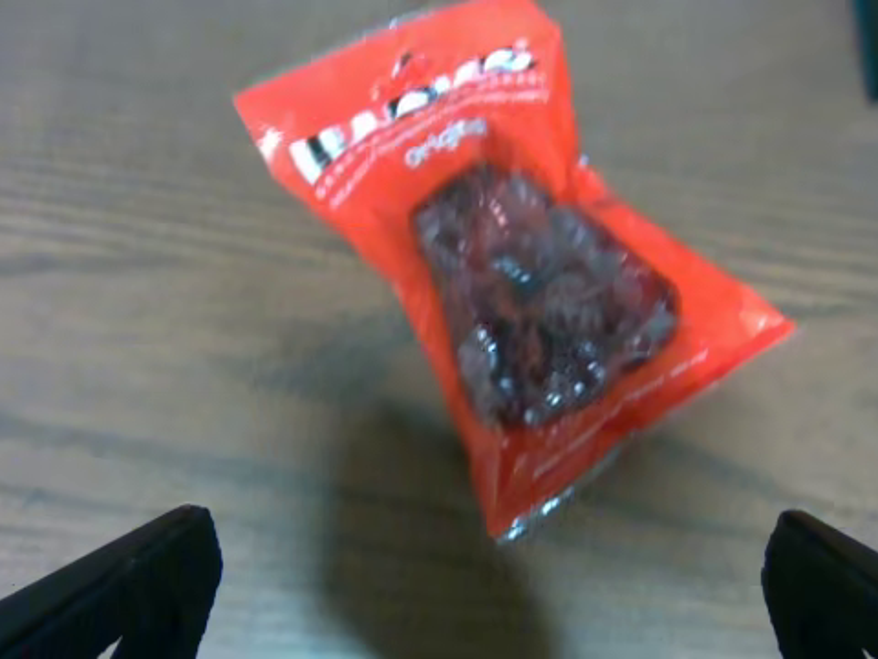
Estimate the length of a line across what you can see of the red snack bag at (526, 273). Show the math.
Actual size ≈ 15.2 cm
Edge pixels: (356, 42), (639, 427)
Size in pixels = √((639 − 356)² + (427 − 42)²) = 478 px
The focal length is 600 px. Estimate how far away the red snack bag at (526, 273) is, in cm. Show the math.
Distance = focal length × actual size / size in pixels = 600 × 15.2 / 478 = 19.1 cm
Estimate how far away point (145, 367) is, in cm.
20.2
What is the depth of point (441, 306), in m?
0.179
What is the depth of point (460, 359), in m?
0.176
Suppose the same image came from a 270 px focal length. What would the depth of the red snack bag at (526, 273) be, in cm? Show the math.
Distance = focal length × actual size / size in pixels = 270 × 15.2 / 478 = 8.6 cm
